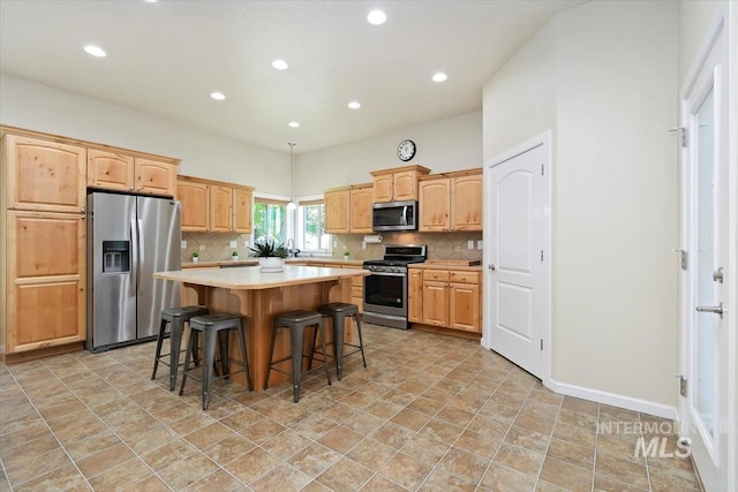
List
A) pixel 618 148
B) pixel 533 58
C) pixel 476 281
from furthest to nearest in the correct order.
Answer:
pixel 476 281 > pixel 533 58 > pixel 618 148

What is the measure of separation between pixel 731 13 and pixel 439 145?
13.3 feet

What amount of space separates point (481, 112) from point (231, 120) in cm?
368

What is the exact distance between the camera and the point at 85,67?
3578 mm

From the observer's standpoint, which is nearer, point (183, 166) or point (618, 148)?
point (618, 148)

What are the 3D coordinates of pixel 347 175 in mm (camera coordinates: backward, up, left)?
(-6461, 1327, 403)

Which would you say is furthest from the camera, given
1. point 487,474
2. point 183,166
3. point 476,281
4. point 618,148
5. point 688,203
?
point 183,166

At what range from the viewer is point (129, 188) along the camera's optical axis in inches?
163

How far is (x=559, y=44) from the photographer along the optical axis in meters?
2.75

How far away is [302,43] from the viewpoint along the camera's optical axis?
3168 mm

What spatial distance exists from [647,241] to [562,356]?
1064 mm

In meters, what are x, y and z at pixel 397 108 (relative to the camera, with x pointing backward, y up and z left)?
(-4.76, 1.91, -0.39)

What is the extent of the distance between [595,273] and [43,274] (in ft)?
17.0

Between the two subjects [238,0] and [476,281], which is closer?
[238,0]

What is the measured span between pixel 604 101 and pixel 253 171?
5545mm

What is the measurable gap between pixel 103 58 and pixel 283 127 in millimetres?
2438

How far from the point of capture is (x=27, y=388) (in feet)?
9.23

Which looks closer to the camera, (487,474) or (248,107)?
(487,474)

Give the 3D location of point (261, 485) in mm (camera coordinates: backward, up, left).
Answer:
(-1679, -1176, 529)

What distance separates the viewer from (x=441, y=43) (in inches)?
126

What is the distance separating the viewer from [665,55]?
2.38 m

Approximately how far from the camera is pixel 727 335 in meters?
1.34

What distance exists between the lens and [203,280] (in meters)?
2.65
